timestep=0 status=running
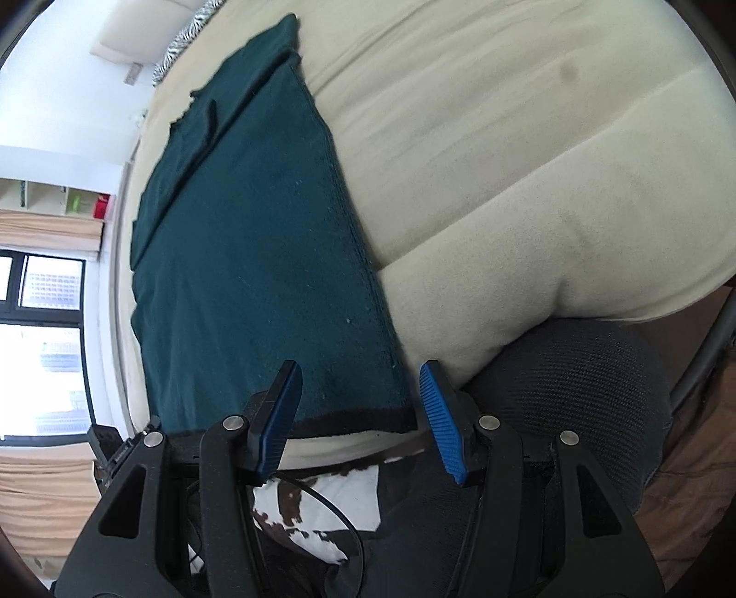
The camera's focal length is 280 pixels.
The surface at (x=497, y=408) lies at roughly 110 millimeters from the camera.
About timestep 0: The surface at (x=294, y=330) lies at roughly 184 millimeters from the camera.
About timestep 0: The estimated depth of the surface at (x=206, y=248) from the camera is 262 millimeters.
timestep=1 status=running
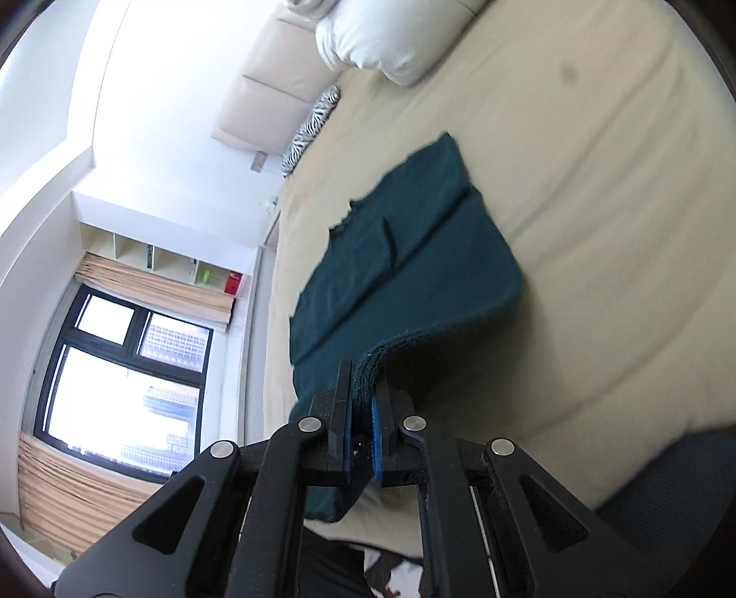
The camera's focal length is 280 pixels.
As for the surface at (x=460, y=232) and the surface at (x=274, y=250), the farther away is the surface at (x=274, y=250).
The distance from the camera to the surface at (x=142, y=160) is 1725 millimeters.
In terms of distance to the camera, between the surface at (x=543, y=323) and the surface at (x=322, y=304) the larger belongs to the surface at (x=322, y=304).
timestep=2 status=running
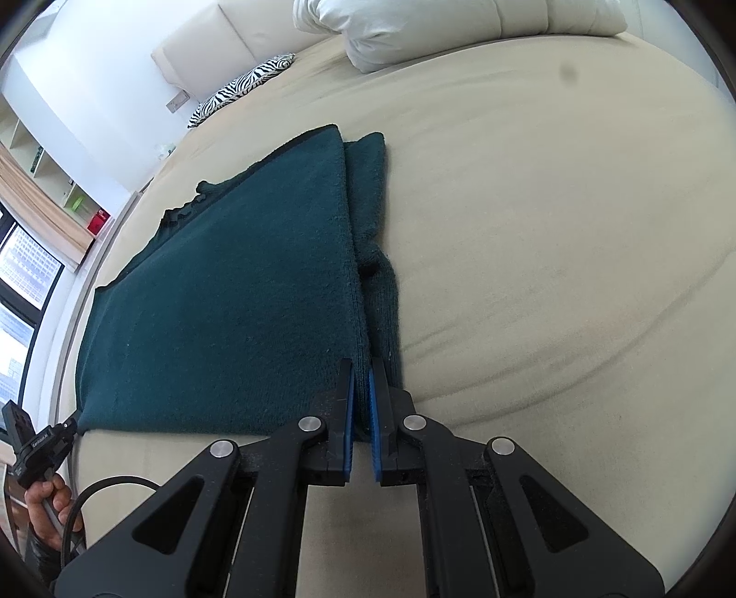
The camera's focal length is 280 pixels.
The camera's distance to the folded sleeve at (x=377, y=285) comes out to 145 millimeters.
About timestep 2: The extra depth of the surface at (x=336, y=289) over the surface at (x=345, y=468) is 82 millimeters.
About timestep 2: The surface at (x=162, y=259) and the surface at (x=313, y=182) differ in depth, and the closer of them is the surface at (x=313, y=182).
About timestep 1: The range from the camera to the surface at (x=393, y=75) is 514 millimeters.
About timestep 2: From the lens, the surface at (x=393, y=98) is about 262 millimeters away.
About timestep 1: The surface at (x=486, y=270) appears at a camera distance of 276 millimeters.
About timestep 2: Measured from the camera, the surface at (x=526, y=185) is 142 millimeters away.
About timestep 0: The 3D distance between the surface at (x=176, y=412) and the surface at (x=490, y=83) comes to 466 millimeters.
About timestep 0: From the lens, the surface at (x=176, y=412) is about 298 millimeters away.
